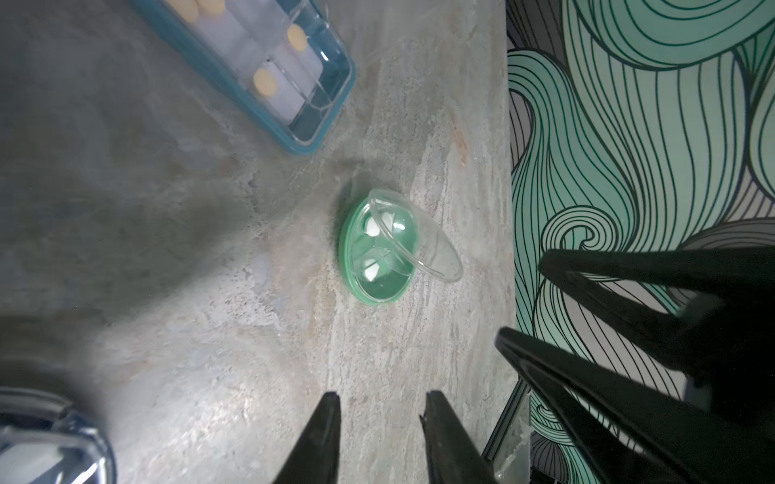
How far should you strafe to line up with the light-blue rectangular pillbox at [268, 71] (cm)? Left 5.7 cm.
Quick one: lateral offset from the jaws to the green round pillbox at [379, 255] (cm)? Left 0.2 cm.
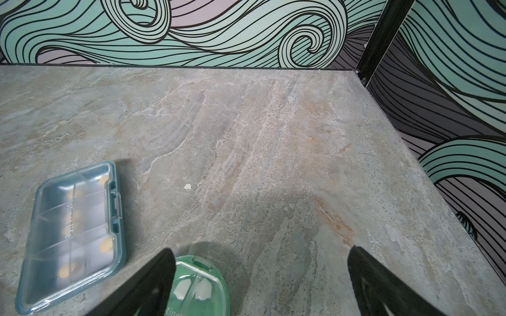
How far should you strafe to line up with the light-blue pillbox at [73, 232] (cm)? Left 17.8 cm.
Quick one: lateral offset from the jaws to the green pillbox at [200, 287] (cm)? Left 4.7 cm.
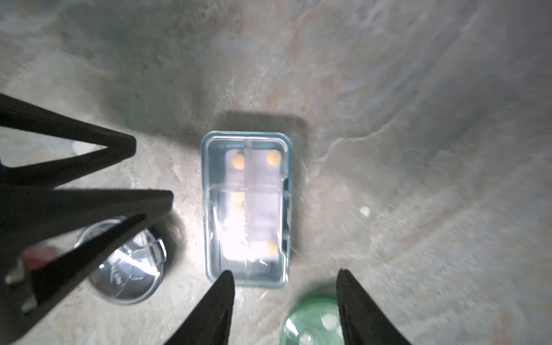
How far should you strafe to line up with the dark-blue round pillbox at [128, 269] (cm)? Left 13.1 cm.
